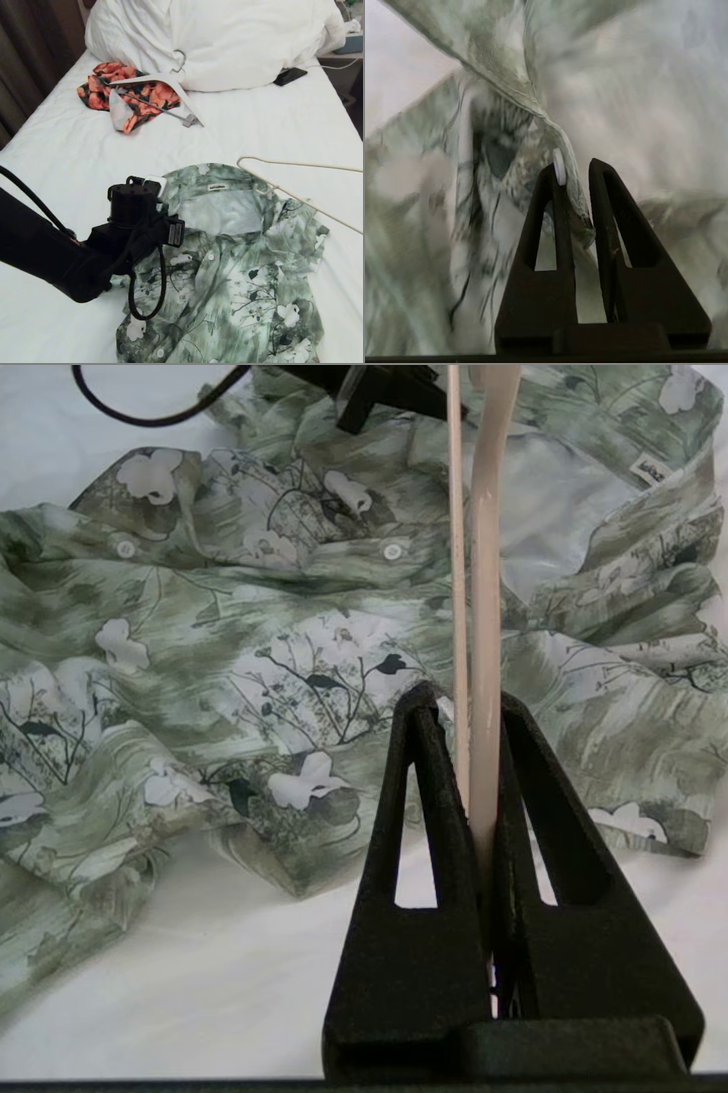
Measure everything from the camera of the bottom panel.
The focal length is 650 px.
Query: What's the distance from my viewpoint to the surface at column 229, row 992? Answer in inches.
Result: It's roughly 13.1 inches from the lens.
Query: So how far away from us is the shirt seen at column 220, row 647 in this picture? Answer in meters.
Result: About 0.433 meters from the camera.
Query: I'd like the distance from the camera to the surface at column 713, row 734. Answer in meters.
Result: Roughly 0.297 meters.
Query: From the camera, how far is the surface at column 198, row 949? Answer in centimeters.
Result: 34.7 centimeters from the camera.
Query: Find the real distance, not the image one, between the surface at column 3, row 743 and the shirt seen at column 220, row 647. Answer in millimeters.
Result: Roughly 142 millimeters.
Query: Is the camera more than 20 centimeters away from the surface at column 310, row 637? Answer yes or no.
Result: yes
